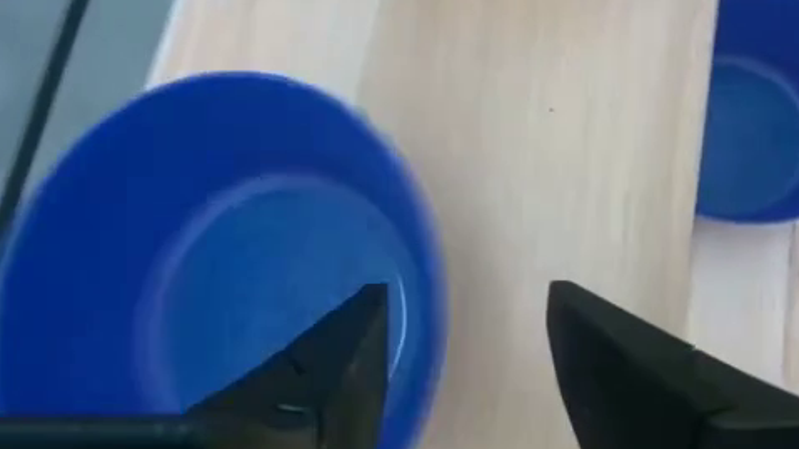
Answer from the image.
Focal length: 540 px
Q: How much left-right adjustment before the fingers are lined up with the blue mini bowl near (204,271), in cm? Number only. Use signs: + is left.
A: 7.6
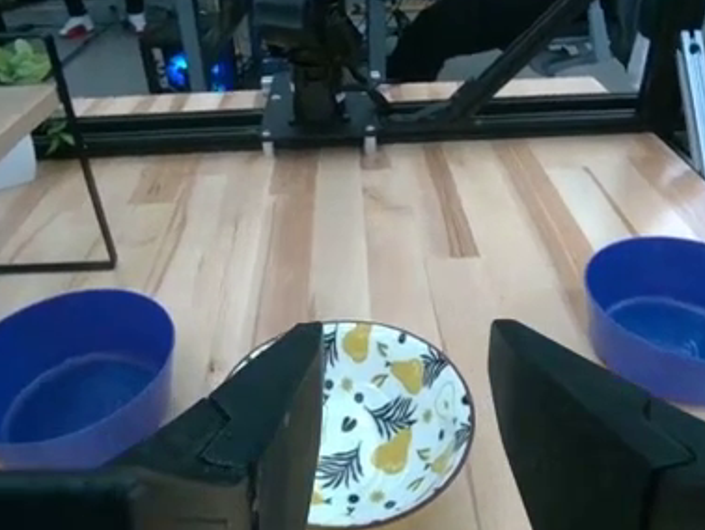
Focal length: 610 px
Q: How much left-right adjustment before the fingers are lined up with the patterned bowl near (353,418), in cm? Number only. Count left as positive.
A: 1.3
